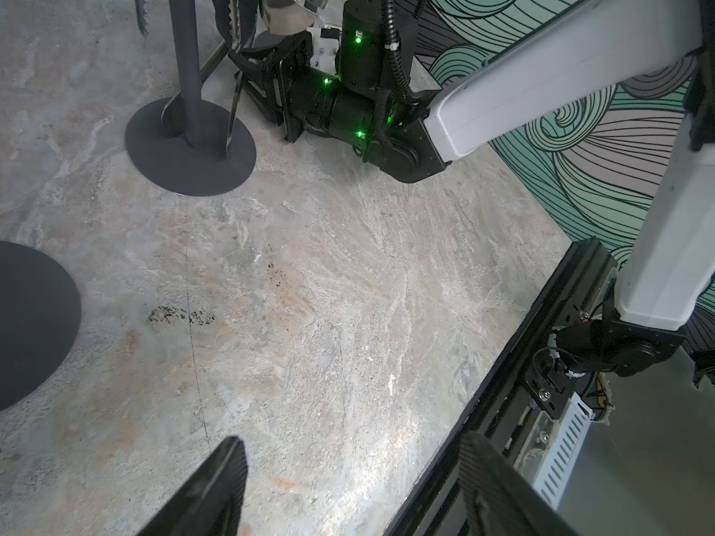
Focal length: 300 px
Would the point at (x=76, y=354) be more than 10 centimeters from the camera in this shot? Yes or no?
yes

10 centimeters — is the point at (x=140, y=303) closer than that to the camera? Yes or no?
no

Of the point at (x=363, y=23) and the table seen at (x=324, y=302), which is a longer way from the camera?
table seen at (x=324, y=302)

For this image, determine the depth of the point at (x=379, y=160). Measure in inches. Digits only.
13.7

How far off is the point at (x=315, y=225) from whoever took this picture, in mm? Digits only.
391

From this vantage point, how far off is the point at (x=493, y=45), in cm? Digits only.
61.6

